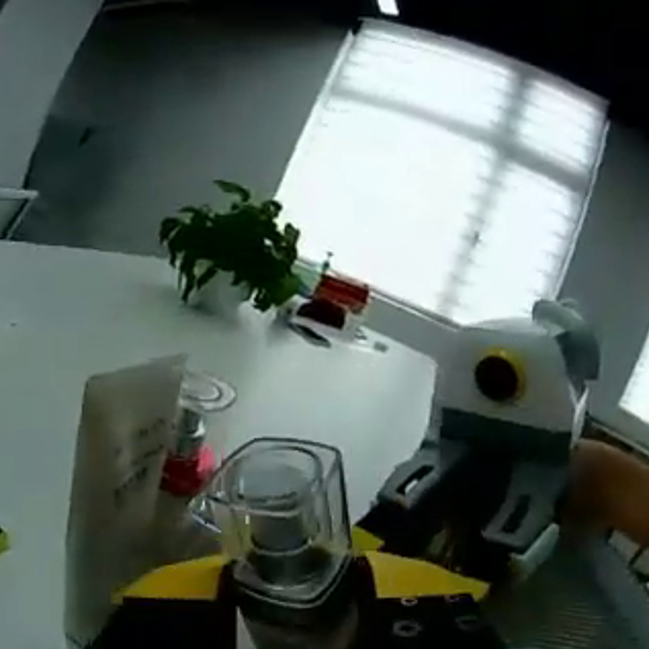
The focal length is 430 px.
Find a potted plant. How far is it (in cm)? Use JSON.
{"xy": [234, 256], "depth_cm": 99.5}
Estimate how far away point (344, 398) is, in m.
0.841
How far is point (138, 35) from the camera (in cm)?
263.2
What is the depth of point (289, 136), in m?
2.462
